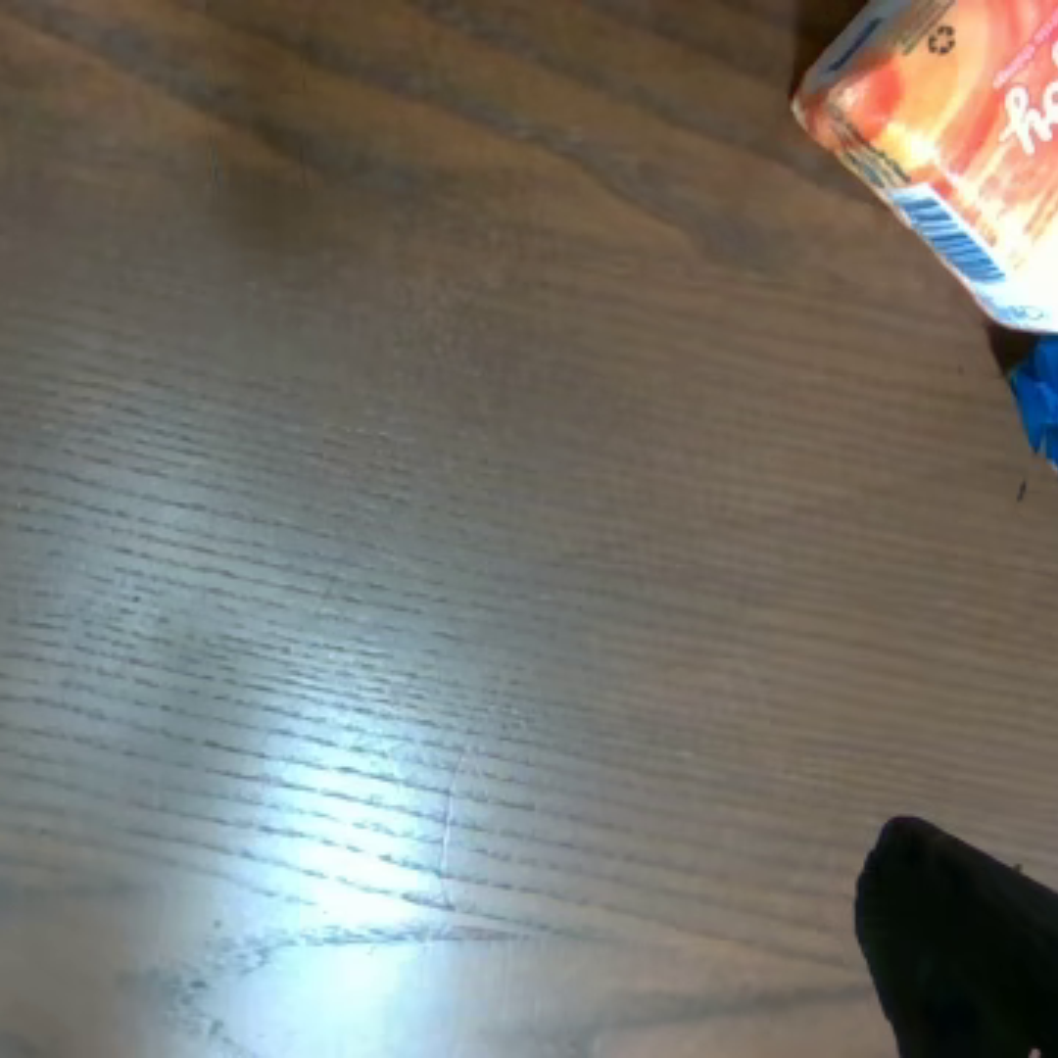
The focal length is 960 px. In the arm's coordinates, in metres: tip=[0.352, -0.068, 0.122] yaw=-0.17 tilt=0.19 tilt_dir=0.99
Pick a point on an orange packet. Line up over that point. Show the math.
Orange packet: pixel (1030, 133)
Spot straight below the gripper: (353, 513)
Gap right in the image: about 0.126 m
Gap up in the image: about 0.081 m
Image right, in the arm's axes = (cos(yaw), sin(yaw)) = (cos(-0.17), sin(-0.17)) = (0.986, -0.169)
Image up, in the arm's axes = (-sin(yaw), cos(yaw)) = (0.169, 0.986)
Move = gap right * image right + gap up * image up = 0.126 * (0.986, -0.169) + 0.081 * (0.169, 0.986) = (0.138, 0.059) m
New position = tip + move = (0.352, -0.068) + (0.138, 0.059) = (0.490, -0.009) m
Length of the move = sqrt(0.138^2 + 0.059^2) = 0.150 m
Lined up before the move (within 0.02 m)? 0.150 >= 0.02, so no
